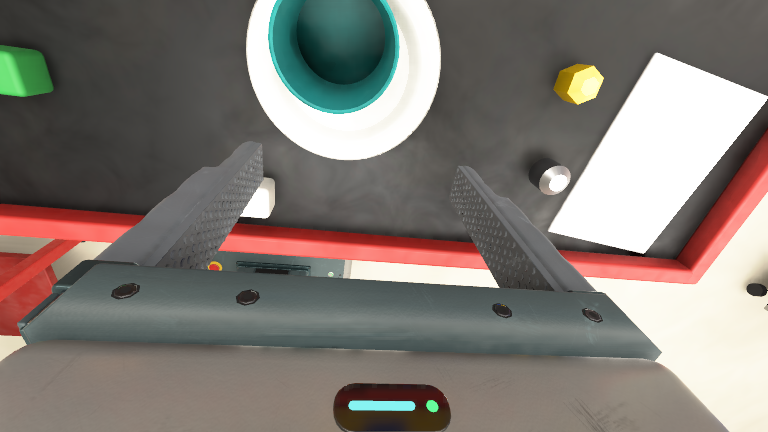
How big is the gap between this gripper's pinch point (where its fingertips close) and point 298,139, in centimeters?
15.5

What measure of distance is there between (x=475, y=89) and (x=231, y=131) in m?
0.258

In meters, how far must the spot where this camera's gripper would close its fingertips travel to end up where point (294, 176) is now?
0.183

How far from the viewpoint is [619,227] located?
0.430 metres

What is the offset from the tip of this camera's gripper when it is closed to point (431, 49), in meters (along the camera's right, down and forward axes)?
(0.059, -0.128, 0.096)

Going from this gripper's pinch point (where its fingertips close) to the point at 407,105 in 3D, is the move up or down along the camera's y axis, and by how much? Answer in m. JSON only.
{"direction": "up", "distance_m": 0.084}

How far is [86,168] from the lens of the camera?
1.130ft

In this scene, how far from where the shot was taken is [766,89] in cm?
36.0

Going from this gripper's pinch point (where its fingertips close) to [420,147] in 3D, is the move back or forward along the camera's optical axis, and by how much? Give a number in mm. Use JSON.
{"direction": "forward", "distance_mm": 155}

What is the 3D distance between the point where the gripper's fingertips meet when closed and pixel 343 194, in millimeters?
179

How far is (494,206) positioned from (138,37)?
0.344 m

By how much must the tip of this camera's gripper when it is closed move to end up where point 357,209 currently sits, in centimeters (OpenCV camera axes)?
(-1.8, 2.0, 18.7)

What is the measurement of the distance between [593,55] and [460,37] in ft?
0.462

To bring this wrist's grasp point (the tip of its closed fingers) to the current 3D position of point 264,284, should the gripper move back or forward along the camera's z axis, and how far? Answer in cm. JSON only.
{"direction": "back", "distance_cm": 13.2}

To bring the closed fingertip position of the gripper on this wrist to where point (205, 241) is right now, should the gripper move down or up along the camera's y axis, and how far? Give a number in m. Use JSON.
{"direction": "down", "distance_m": 0.037}

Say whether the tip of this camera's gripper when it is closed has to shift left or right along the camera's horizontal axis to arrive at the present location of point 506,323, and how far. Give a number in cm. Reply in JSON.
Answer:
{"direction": "right", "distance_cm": 4.2}

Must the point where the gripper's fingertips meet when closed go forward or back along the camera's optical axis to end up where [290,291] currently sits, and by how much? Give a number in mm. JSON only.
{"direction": "back", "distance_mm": 133}

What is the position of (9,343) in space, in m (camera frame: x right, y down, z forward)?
(-1.818, 0.619, 1.567)

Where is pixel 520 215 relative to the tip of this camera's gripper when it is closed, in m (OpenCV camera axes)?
(0.079, 0.028, -0.053)

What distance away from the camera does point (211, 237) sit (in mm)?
128
